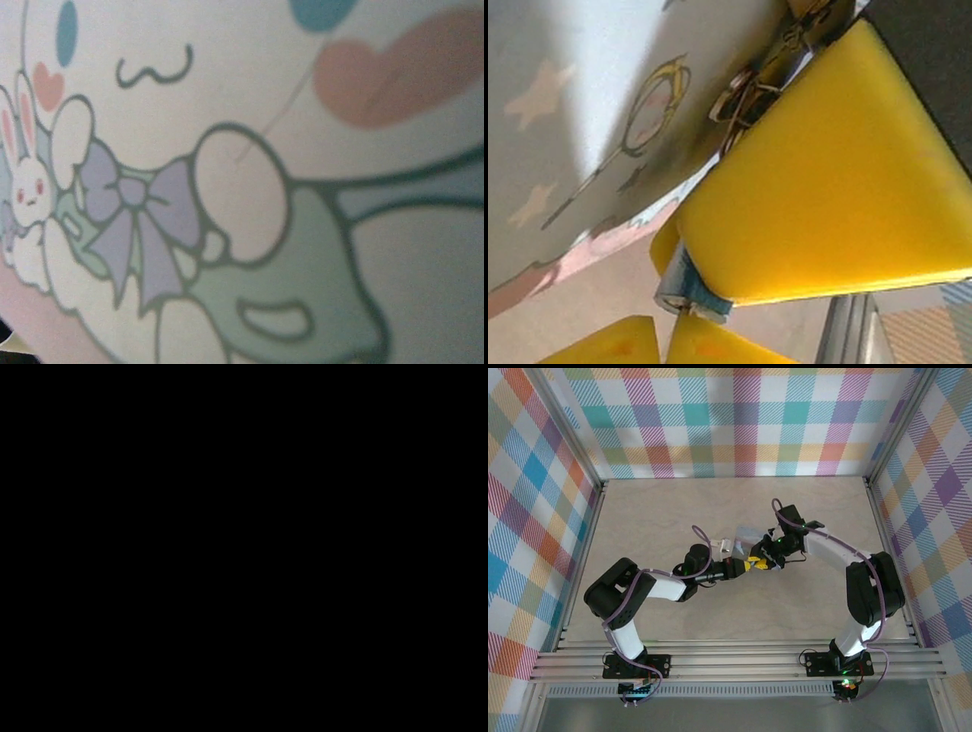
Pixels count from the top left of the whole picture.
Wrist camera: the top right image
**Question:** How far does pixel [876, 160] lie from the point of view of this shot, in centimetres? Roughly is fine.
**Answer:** around 7 cm

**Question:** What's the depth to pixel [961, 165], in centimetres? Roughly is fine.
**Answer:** around 7 cm

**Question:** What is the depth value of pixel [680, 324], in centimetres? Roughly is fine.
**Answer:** around 9 cm

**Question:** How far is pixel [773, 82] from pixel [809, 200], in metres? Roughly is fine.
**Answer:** around 0.03 m

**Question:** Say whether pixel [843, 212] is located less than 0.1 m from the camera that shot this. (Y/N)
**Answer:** Y

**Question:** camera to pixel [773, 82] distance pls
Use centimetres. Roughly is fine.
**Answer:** around 10 cm

